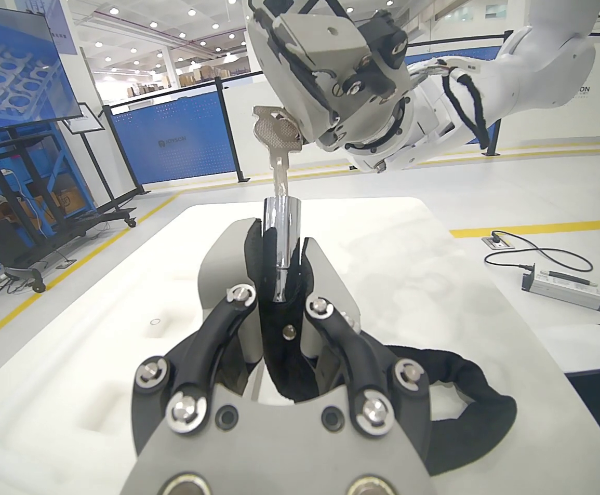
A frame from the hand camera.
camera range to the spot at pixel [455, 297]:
31.1 centimeters
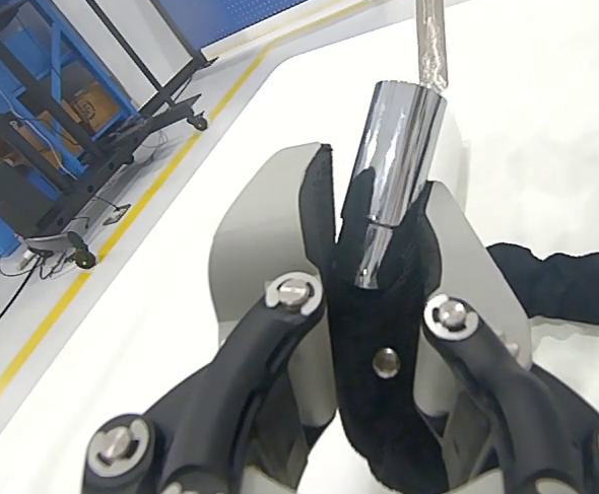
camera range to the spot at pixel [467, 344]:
8.2 centimeters
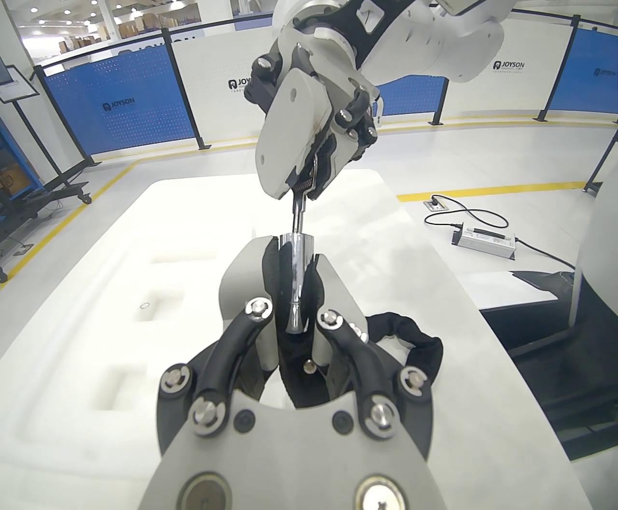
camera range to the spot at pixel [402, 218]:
42.7 centimeters
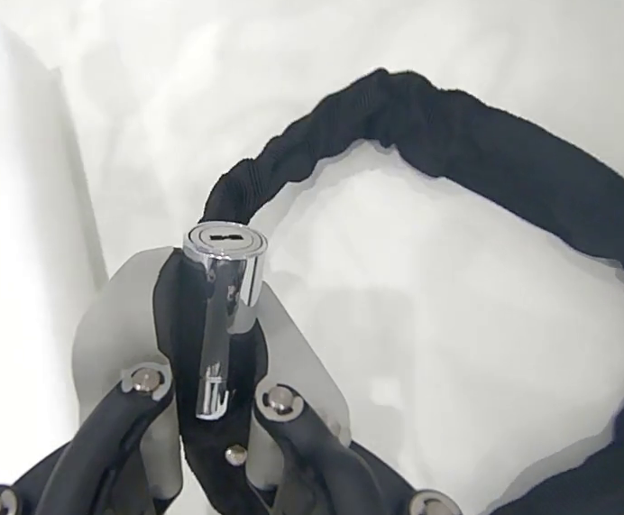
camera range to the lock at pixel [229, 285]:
10.1 centimeters
